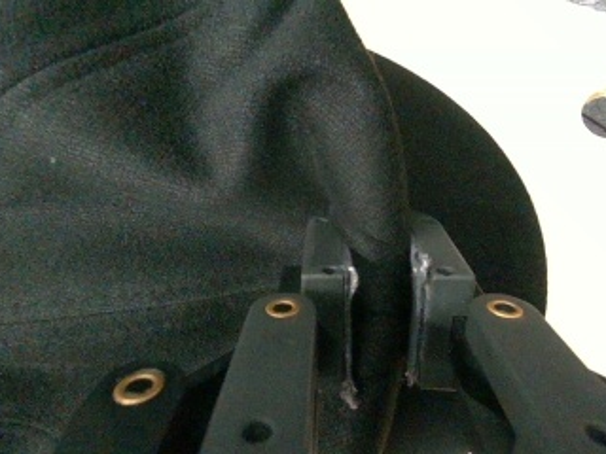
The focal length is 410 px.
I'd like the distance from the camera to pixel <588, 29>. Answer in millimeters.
363
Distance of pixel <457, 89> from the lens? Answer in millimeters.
393
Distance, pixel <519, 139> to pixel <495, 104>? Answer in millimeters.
41
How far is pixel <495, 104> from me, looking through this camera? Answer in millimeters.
378
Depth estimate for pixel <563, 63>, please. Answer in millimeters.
365
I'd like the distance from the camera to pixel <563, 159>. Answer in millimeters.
346
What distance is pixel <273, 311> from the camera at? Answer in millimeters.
76
